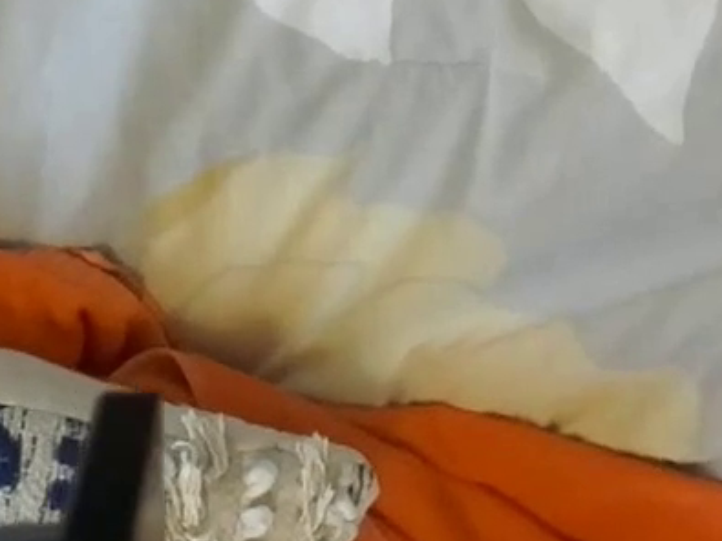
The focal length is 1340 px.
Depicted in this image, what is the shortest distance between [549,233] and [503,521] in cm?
16.2

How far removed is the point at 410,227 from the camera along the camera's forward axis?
65.0 cm

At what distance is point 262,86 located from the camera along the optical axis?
2.017 feet

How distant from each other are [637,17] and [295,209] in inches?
7.03

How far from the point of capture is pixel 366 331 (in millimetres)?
678

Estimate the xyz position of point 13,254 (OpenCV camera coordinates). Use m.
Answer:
(-0.170, -0.008, 0.645)

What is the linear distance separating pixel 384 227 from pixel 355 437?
112 mm

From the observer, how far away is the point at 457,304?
26.38 inches

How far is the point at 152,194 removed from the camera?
641 millimetres

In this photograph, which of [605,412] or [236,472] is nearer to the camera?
[236,472]

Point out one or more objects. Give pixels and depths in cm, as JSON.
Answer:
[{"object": "towel", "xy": [547, 529], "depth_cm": 72.0}]

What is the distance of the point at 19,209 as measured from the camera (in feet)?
2.118

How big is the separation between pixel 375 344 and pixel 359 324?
14 mm

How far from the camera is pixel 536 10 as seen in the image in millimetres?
596

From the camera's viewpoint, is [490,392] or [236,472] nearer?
[236,472]

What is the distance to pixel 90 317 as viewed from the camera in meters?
0.652

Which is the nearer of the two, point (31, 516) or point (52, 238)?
point (31, 516)

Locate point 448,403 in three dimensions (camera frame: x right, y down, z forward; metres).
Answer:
(0.044, 0.069, 0.696)
